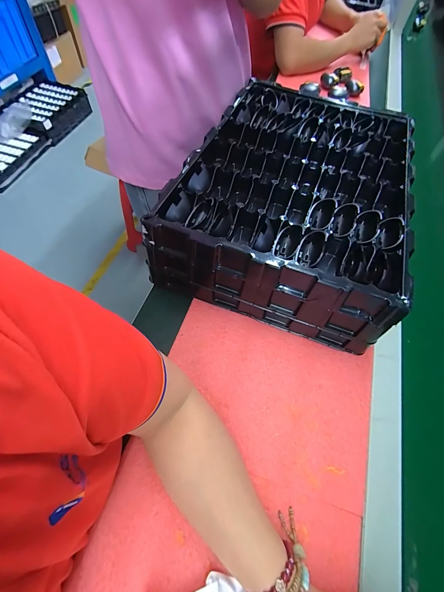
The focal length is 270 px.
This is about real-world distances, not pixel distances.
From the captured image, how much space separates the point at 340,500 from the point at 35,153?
1.888m

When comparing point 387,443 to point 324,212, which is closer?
point 387,443

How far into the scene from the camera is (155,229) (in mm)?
341

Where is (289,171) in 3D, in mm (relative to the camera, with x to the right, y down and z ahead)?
(116, -214, 466)

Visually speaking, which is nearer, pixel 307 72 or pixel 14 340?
pixel 14 340

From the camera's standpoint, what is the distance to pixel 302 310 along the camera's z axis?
0.351 m

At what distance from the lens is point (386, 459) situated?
32.4 centimetres

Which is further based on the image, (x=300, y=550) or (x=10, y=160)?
(x=10, y=160)

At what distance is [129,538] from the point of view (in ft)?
0.900

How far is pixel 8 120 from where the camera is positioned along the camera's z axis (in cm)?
141.1

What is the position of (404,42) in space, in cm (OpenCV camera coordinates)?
(75.4, -104.5, 112.2)

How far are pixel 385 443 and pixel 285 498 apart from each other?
142 mm

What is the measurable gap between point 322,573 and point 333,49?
3.864 ft

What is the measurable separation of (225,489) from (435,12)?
2.506 m

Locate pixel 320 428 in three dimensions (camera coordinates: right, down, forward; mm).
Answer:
(121, 162, 334)

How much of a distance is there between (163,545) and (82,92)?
223.9 cm

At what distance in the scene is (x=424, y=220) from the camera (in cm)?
155.5

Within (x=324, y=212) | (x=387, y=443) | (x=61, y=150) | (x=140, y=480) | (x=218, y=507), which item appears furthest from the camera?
(x=61, y=150)

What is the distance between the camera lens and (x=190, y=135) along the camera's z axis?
20.58 inches

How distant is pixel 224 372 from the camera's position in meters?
0.365

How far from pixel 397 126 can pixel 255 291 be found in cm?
46.3

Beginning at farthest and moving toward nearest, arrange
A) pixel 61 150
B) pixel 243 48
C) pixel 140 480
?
pixel 61 150
pixel 243 48
pixel 140 480

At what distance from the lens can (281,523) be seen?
28.6 cm
